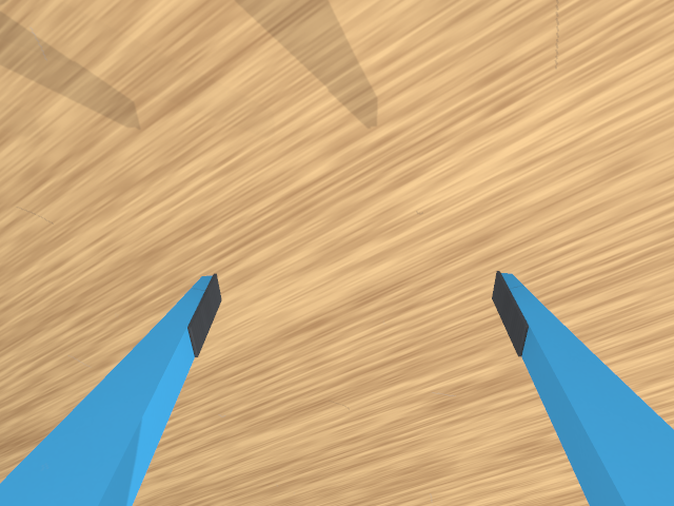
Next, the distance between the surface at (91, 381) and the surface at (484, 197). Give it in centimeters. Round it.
23 centimeters
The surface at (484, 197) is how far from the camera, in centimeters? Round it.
18 centimeters
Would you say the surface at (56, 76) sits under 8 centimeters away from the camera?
No
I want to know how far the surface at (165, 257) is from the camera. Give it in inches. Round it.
8 inches
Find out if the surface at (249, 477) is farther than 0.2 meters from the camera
Yes
